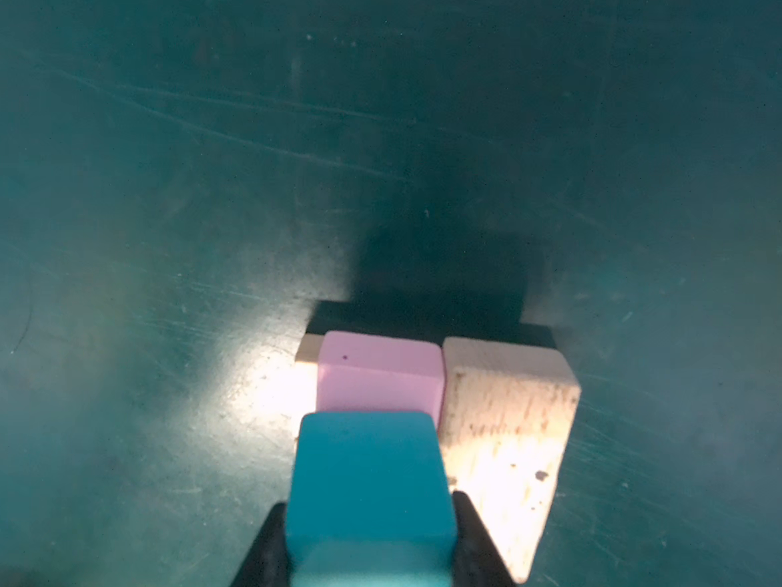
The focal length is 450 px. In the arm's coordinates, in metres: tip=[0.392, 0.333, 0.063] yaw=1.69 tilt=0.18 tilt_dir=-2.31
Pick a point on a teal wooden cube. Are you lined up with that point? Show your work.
Teal wooden cube: pixel (370, 563)
Where the gripper would land: (348, 524)
Gap right in the image ≈ 0.005 m
Gap up in the image ≈ 0.009 m (measured in the arm's xy plane; from this camera angle, the point appears below the landing spot)
Image right, in the arm's axes = (cos(yaw), sin(yaw)) = (cos(1.69), sin(1.69)) = (-0.119, 0.993)
Image up, in the arm's axes = (-sin(yaw), cos(yaw)) = (-0.993, -0.119)
Move = gap right × image right + gap up × image up = 0.005 × (-0.119, 0.993) + 0.009 × (-0.993, -0.119) = (-0.010, 0.004) m
New position = tip + move = (0.392, 0.333) + (-0.010, 0.004) = (0.382, 0.337) m
Distance to move = √((-0.010)² + 0.004²) = 0.011 m
Lined up (within 0.02 m)? 0.011 < 0.02, so yes
